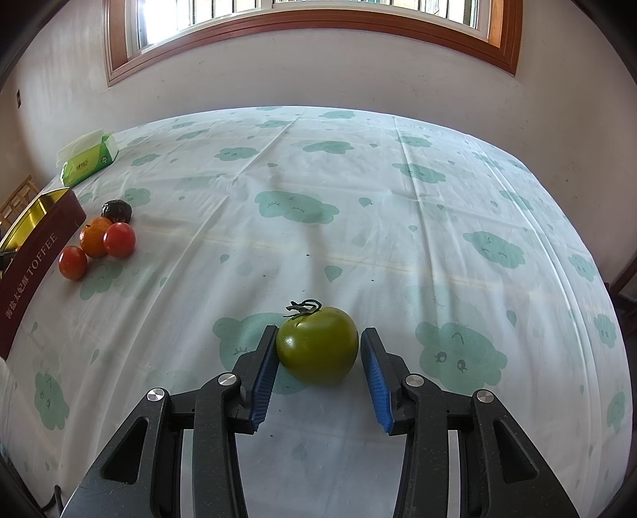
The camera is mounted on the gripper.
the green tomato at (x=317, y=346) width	4 cm
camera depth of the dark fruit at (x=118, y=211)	17 cm
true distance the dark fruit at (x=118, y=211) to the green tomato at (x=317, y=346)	23 cm
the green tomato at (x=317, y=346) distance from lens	10 cm
